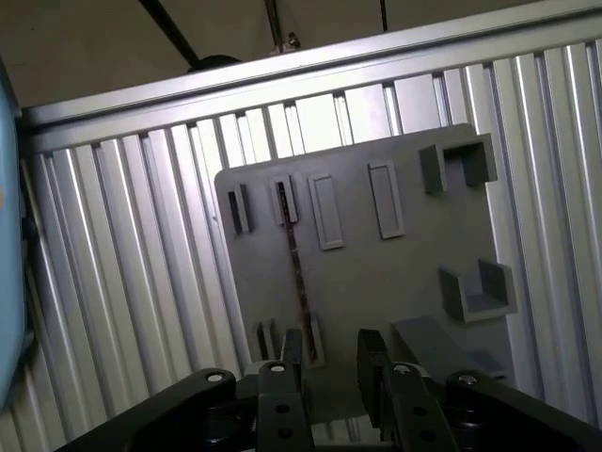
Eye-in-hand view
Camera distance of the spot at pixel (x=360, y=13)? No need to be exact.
The spot at pixel (x=360, y=13) sits about 105 centimeters away.

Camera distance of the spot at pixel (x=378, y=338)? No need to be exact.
The spot at pixel (x=378, y=338) sits about 15 centimeters away.

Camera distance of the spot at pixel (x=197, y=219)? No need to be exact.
The spot at pixel (x=197, y=219) sits about 30 centimeters away.

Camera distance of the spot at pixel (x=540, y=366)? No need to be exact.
The spot at pixel (x=540, y=366) sits about 30 centimeters away.

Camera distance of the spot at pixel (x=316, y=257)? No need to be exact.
The spot at pixel (x=316, y=257) sits about 29 centimeters away.

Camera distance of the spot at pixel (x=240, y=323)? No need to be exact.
The spot at pixel (x=240, y=323) sits about 31 centimeters away.

